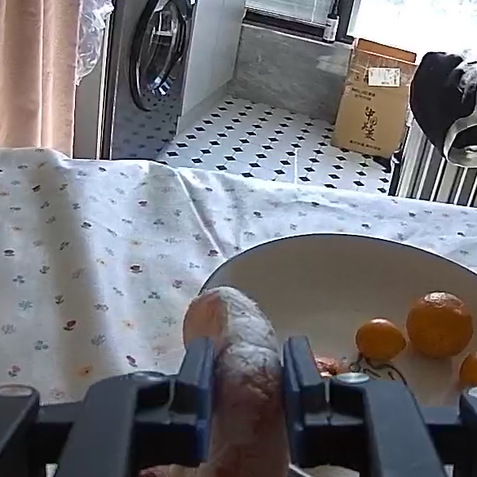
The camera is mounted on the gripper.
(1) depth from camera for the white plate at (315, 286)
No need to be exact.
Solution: It's roughly 0.36 m from the lens.
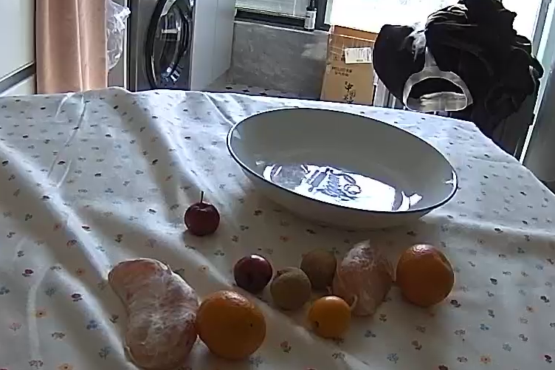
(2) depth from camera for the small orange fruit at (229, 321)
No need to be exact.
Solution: It's roughly 0.30 m from the lens.
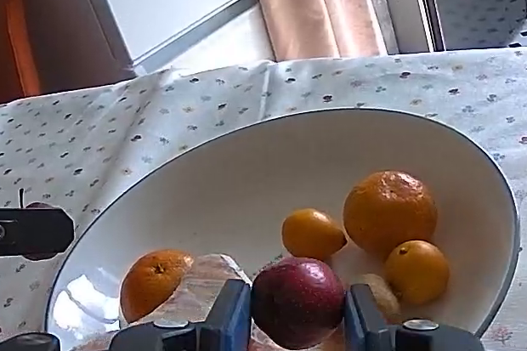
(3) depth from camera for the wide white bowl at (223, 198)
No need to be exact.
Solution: It's roughly 0.33 m from the lens.
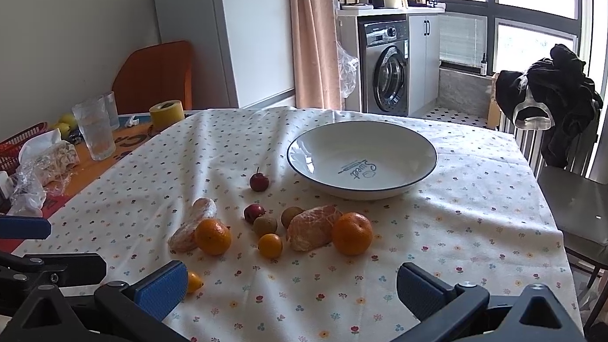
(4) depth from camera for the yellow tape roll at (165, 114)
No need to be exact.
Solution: It's roughly 0.69 m from the lens.
